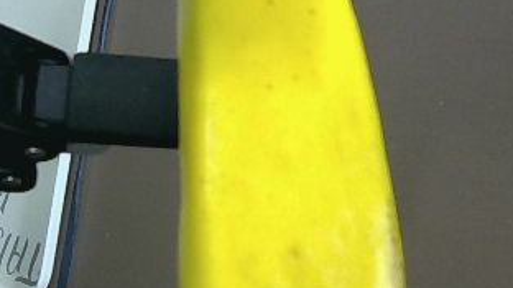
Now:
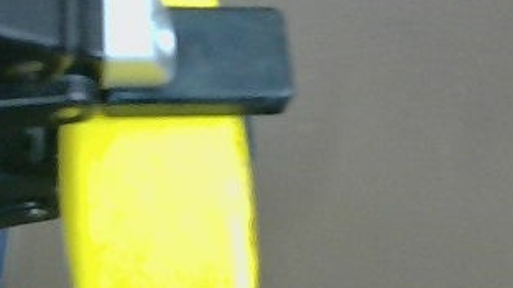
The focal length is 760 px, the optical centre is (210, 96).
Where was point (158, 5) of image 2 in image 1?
moved
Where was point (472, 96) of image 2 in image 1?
out of view
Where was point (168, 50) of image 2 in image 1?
moved
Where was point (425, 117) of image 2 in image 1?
[509, 139]
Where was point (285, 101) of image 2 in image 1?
moved
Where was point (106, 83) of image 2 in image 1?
moved
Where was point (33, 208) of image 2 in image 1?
moved
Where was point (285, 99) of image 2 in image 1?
moved
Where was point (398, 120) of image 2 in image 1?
[480, 142]
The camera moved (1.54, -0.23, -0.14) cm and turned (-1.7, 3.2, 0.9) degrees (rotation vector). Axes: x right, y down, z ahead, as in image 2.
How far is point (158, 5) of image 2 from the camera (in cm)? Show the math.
Match in image 1: it moved, so can't triangulate
Depth by eye ~ 13.5 cm
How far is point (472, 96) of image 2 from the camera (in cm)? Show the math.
Match in image 1: out of view, so can't triangulate
Depth by eye ~ 32.7 cm
